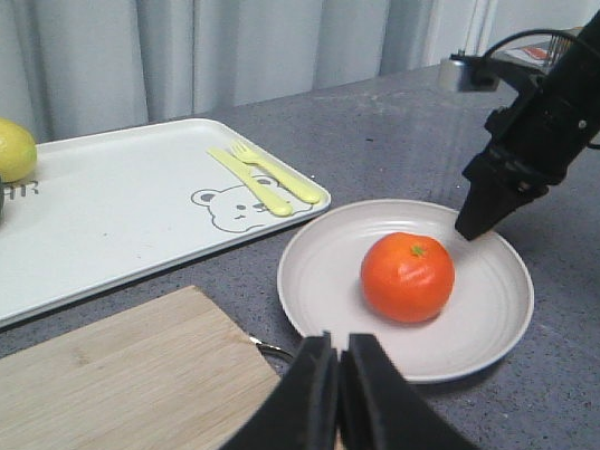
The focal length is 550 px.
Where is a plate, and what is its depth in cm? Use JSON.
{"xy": [485, 318], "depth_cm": 44.5}
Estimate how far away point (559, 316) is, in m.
0.471
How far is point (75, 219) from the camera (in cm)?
50.7
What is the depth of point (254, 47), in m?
0.831
